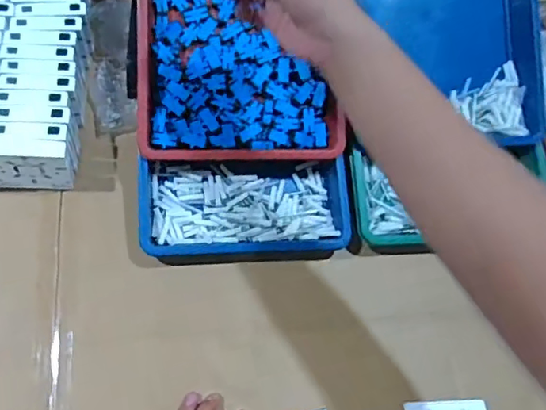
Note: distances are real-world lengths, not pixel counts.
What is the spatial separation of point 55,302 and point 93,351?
0.067 meters

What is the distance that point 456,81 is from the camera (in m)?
0.654

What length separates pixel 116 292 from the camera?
22.65 inches

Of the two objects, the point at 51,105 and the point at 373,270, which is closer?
the point at 51,105

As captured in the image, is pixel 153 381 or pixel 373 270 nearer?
pixel 153 381

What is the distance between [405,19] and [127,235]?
42.6 centimetres

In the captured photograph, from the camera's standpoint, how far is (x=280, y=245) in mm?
605

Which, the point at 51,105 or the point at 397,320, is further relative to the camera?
the point at 397,320

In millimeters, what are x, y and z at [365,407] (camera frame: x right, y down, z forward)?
(93, 207, 574)

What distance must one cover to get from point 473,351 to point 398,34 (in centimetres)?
37.8

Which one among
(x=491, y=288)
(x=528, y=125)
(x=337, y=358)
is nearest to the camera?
(x=491, y=288)

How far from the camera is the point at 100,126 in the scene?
62.7 centimetres

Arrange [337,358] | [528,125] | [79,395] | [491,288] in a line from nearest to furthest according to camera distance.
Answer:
[491,288], [79,395], [337,358], [528,125]

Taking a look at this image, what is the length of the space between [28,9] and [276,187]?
37.2 centimetres

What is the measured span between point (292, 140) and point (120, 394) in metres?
0.334

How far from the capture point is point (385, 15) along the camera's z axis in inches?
25.20

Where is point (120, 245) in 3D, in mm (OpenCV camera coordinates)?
(-178, 47, 591)

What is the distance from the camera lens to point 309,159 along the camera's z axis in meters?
0.616

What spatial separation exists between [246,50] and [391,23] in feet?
0.606

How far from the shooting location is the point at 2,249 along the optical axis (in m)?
0.563

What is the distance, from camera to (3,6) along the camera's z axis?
0.577 m

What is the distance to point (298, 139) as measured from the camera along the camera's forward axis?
1.997 ft

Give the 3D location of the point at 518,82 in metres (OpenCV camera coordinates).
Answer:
(0.295, -0.151, 0.662)
